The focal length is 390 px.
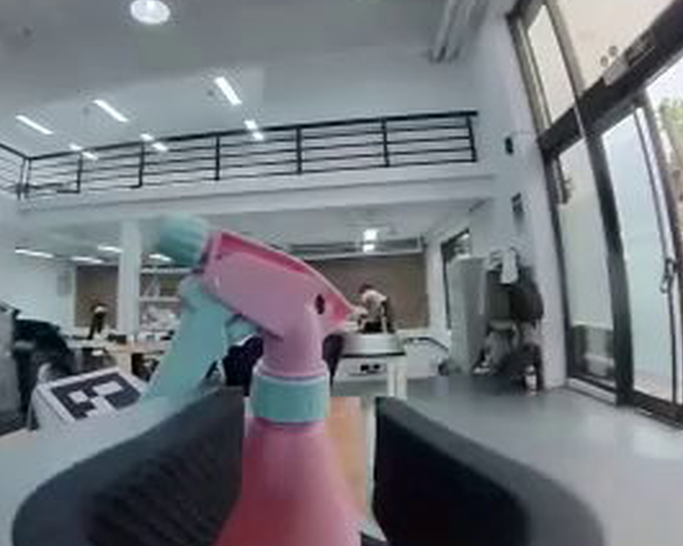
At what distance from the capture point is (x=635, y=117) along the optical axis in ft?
7.171

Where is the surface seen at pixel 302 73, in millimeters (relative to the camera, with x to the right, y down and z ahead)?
(-518, -2737, 4871)

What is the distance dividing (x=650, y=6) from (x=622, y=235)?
5.365 feet

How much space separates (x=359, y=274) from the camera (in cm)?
627.3

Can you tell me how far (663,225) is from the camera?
210.8 centimetres

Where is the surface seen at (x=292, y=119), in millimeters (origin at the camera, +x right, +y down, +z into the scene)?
(-657, -2065, 4948)

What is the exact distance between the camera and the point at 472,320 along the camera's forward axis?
14.210 ft

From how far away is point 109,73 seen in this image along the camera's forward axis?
426.9 cm

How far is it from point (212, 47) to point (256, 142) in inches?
54.97

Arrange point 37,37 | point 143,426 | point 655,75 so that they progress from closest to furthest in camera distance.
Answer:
1. point 143,426
2. point 655,75
3. point 37,37

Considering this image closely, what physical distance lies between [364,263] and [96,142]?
490.0 cm

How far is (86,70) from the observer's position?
4250 mm

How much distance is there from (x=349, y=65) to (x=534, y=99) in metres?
2.517

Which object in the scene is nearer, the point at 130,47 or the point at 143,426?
the point at 143,426

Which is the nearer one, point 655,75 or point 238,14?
point 655,75

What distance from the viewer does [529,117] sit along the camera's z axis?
3650mm

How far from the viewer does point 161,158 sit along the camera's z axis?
5.228 m
